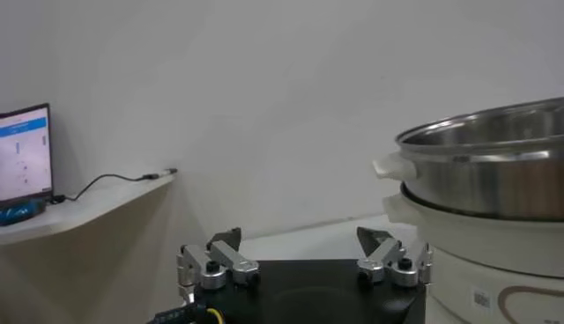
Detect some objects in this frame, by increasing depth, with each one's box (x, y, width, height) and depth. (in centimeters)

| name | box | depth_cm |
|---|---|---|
| white electric steamer pot | [374, 99, 190, 225] | 26.6 |
| blue object | [0, 199, 46, 27] | 50.3 |
| laptop | [0, 103, 53, 105] | 73.4 |

